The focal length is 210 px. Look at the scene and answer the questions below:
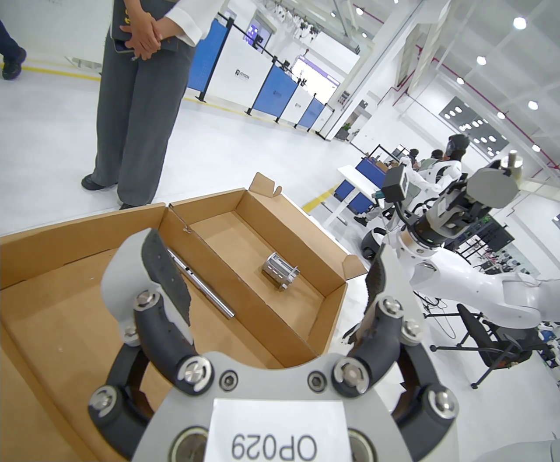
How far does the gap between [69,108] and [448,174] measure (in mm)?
3122

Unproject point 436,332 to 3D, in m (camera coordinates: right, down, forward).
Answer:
(1.818, 1.066, 2.222)

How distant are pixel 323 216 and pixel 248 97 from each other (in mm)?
2843

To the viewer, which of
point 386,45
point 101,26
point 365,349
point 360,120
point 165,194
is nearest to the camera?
point 365,349

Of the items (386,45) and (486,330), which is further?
(386,45)

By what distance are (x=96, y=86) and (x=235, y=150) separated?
1.47 meters

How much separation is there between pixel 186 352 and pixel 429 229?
402mm

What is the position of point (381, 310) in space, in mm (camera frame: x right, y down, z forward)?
(42, 29, 80)

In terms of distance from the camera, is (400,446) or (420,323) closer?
(400,446)

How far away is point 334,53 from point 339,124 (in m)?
1.76

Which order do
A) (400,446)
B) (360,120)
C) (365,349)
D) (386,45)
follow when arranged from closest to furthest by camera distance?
(400,446)
(365,349)
(386,45)
(360,120)

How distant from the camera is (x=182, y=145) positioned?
6.471 ft

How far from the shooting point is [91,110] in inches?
62.06

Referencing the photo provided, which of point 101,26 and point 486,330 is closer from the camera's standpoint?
point 101,26

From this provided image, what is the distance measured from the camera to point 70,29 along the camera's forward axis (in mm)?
1590

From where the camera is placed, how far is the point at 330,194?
11.562ft

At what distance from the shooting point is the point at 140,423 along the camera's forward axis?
0.06 metres

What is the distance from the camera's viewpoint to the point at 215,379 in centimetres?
5.9

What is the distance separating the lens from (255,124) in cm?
397.2

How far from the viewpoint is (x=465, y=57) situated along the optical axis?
4.35 metres

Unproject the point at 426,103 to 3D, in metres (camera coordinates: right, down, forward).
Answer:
(4.126, -3.546, 5.326)

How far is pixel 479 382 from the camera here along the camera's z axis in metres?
1.78

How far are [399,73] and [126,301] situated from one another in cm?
772.3
